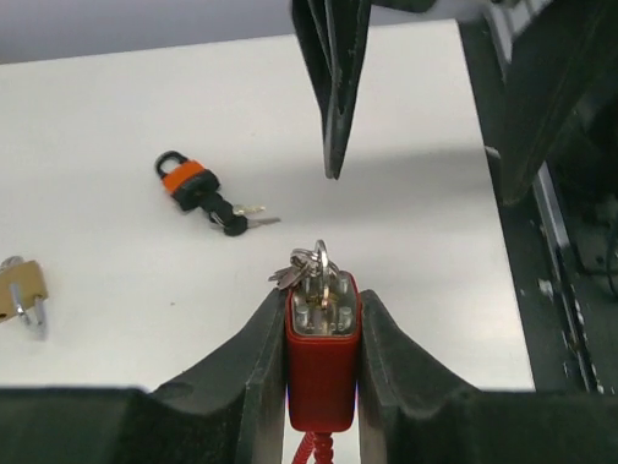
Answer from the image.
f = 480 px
Estimate the true distance between pixel (269, 169) and pixel (176, 32).
12.2 in
Estimate the true distance between pixel (185, 53) and pixel (7, 41).
11.1 in
Estimate the true distance between pixel (312, 97) and pixel (540, 4).
12.1 in
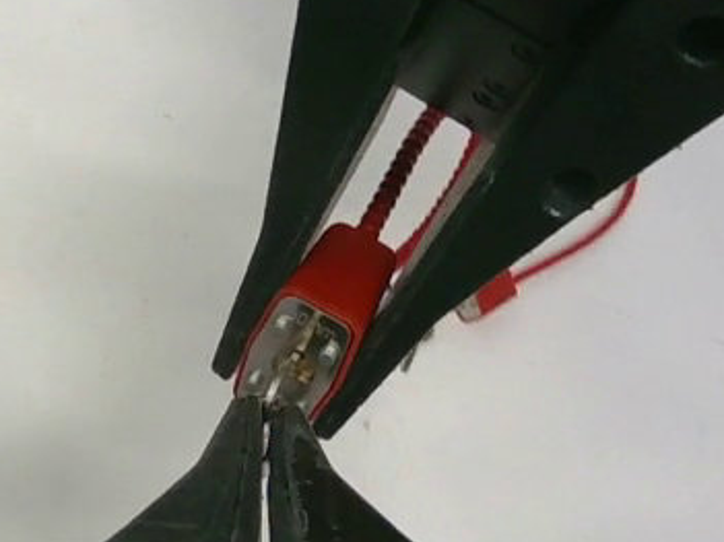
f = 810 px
Estimate the true distance between pixel (403, 343) and pixel (386, 297).
0.4 in
Estimate the true distance between pixel (318, 5) and pixel (320, 351).
2.4 in
Estimate the true distance between pixel (320, 345) and pixel (454, 217).
1.4 in
